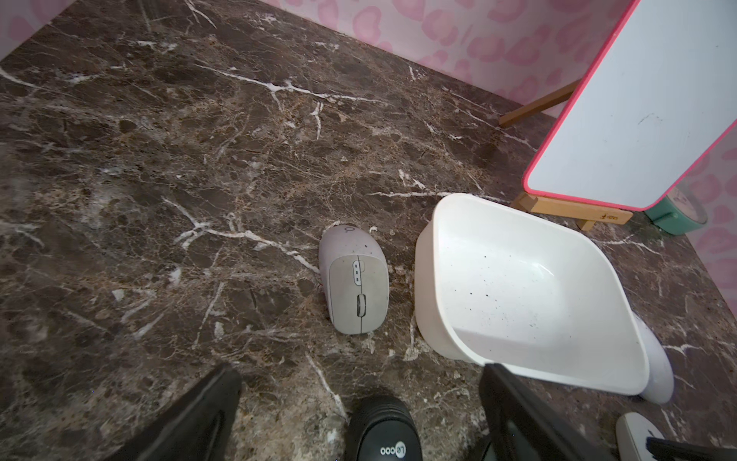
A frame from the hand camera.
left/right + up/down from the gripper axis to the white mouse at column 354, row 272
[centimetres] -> 0.5 cm to the left and 5.2 cm down.
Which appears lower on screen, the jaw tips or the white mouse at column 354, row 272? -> The jaw tips.
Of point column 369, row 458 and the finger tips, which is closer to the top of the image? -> The finger tips.
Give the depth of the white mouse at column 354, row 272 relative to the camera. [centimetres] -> Around 23.6 cm.
